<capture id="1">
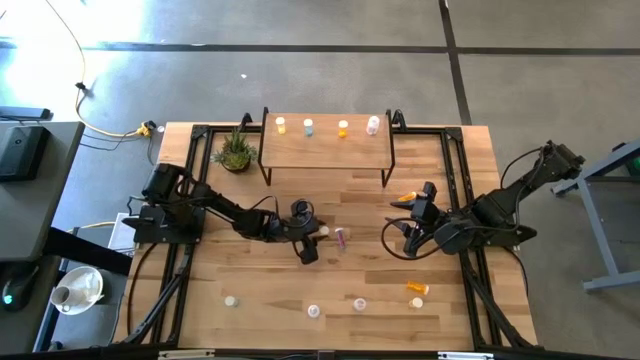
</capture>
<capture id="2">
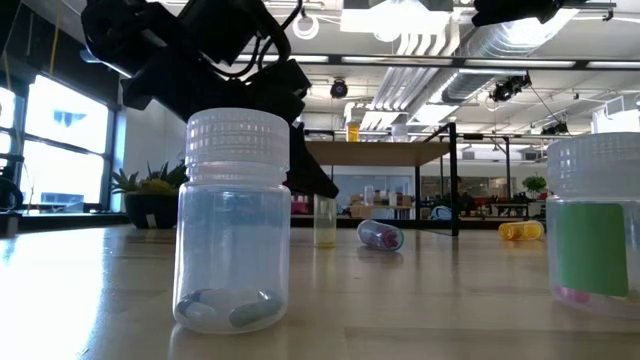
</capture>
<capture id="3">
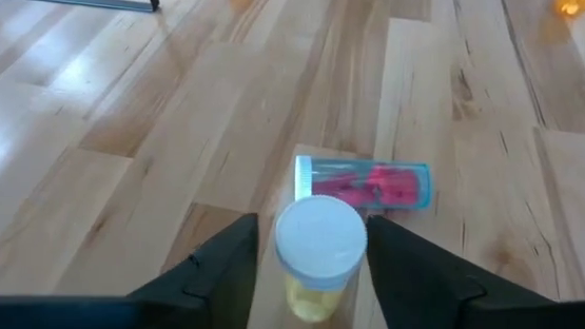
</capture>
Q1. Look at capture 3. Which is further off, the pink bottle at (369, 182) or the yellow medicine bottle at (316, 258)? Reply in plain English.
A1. From the camera's viewpoint, the farther of the pink bottle at (369, 182) and the yellow medicine bottle at (316, 258) is the pink bottle.

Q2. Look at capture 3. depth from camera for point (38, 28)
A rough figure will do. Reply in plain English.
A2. The camera sees point (38, 28) at a depth of 28 centimeters.

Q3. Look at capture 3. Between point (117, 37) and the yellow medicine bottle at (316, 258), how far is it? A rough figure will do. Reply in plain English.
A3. Measured in 3D, the distance from the yellow medicine bottle at (316, 258) to point (117, 37) is 26 centimeters.

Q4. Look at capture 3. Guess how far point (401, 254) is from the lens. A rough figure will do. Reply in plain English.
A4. Point (401, 254) sits 8 centimeters from the camera.

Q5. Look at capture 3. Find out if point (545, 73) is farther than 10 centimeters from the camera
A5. Yes.

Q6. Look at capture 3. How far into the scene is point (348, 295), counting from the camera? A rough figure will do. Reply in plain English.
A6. The range from the camera to point (348, 295) is 15 centimeters.

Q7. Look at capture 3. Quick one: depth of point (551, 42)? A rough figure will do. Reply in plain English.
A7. The range from the camera to point (551, 42) is 25 centimeters.

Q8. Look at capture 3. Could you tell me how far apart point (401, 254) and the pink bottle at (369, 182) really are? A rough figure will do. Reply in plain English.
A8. The distance separating point (401, 254) and the pink bottle at (369, 182) is roughly 8 centimeters.

